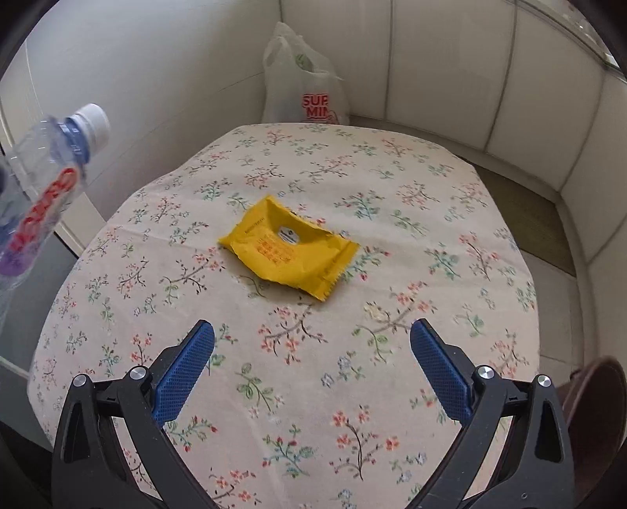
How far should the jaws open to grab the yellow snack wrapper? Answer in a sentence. The breadth of the yellow snack wrapper is about 6.8 centimeters.
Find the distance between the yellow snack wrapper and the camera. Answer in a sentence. The distance between the lens and the yellow snack wrapper is 22.8 centimeters.
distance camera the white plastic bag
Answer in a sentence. The white plastic bag has a depth from the camera of 62.3 centimeters.
